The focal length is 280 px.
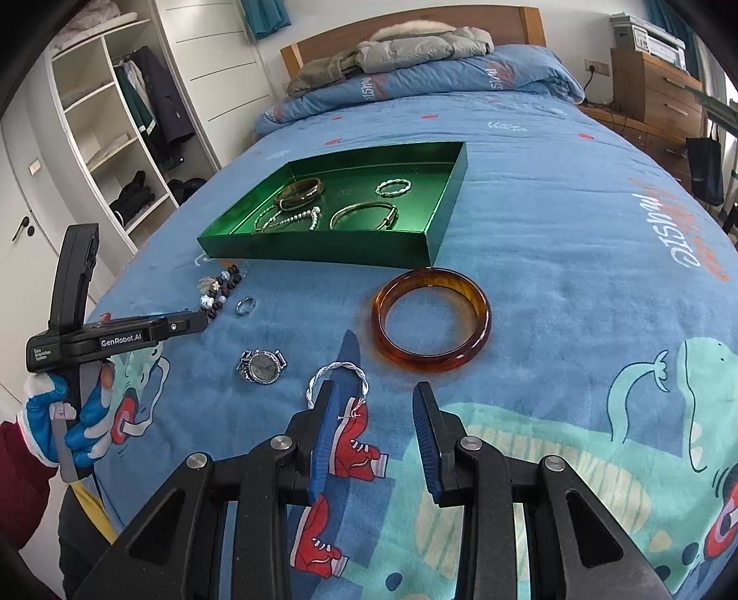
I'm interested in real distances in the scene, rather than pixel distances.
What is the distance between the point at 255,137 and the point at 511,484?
1.686m

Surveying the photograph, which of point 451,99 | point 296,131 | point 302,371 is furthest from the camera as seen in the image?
point 296,131

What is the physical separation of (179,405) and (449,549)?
0.749 feet

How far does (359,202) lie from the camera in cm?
30.1

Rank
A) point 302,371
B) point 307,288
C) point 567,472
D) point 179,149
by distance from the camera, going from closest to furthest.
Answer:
point 567,472 < point 302,371 < point 307,288 < point 179,149

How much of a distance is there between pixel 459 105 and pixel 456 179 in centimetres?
63.1

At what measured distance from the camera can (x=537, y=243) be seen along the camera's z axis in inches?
7.92

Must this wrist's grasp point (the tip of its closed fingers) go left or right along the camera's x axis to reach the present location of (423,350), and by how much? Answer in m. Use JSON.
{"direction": "right", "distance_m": 0.027}

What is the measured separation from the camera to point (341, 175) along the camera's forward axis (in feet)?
1.255

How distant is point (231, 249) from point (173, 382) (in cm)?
16.2

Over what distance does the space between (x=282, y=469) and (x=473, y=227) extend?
0.231 metres

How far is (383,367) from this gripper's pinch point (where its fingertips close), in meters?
0.038

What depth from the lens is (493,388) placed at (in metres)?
0.141

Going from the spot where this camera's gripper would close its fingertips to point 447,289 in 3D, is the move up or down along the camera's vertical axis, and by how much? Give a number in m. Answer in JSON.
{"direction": "up", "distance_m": 0.054}

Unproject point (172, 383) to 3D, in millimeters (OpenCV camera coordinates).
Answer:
(-191, 64, 212)

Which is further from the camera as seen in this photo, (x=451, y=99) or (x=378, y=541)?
(x=451, y=99)

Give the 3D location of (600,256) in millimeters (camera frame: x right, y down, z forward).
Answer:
(183, -47, 175)

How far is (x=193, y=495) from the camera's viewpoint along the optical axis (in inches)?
1.96

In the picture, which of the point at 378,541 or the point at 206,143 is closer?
the point at 378,541

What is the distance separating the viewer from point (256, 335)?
213 millimetres

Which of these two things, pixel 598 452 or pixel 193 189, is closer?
pixel 598 452

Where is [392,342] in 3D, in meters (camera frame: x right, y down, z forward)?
(0.010, 0.016, 0.166)

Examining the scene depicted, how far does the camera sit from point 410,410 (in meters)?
0.146

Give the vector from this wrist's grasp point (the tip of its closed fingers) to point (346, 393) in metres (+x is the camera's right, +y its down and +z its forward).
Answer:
(-0.018, 0.009, 0.033)

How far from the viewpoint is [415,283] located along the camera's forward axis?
19.7 centimetres

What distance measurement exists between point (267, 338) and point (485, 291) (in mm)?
163

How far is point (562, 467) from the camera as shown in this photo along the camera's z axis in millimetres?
60
